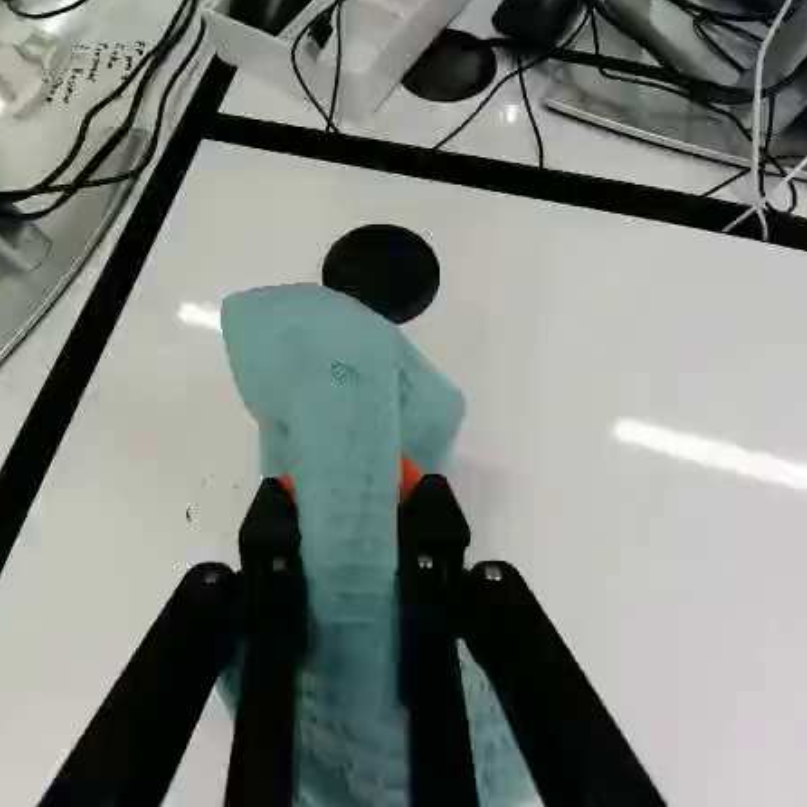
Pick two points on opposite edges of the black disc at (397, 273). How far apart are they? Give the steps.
True span ≈ 8.7 cm
Edges: (337, 242), (435, 294)
Span in the image = √((435 - 337)² + (294 - 242)²) = 111 px
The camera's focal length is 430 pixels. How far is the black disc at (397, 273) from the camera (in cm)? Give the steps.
Distance = focal length × true span / span in the image = 430 × 8.7 / 111 = 33.7 cm
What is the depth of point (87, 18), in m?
0.497
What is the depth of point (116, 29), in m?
0.490
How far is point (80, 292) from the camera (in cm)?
39.5
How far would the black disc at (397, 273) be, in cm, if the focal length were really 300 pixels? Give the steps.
Distance = focal length × true span / span in the image = 300 × 8.7 / 111 = 23.5 cm
